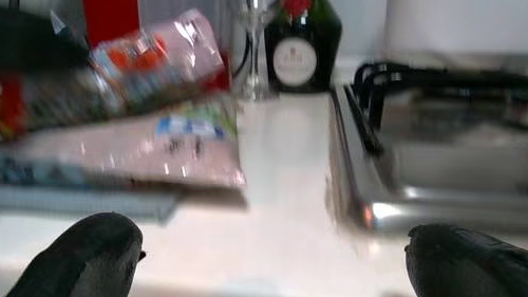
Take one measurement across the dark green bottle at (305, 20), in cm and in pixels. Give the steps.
Physical size ~ 8.3 cm
Edge pixels: (274, 20), (339, 20)
Apparent size = 339 - 274 = 65 px
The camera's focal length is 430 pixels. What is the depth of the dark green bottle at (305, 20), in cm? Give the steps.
Distance = focal length * physical size / apparent size = 430 * 8.3 / 65 = 54.9 cm
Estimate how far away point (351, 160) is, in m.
0.217
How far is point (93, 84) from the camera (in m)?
0.209
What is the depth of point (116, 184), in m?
0.184
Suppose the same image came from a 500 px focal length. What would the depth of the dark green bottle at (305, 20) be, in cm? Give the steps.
Distance = focal length * physical size / apparent size = 500 * 8.3 / 65 = 63.8 cm
